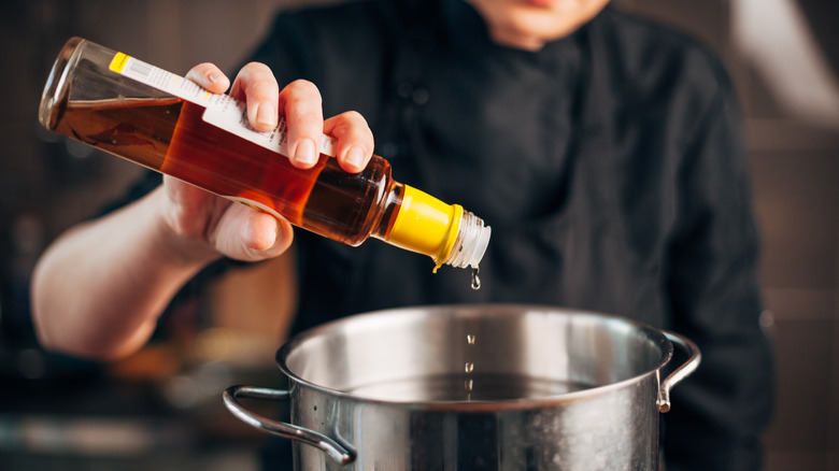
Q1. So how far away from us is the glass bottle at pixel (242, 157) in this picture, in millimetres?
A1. Approximately 517 millimetres.

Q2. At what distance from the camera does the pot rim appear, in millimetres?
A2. Approximately 437 millimetres.

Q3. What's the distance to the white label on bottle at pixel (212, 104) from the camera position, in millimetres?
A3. Approximately 494 millimetres.

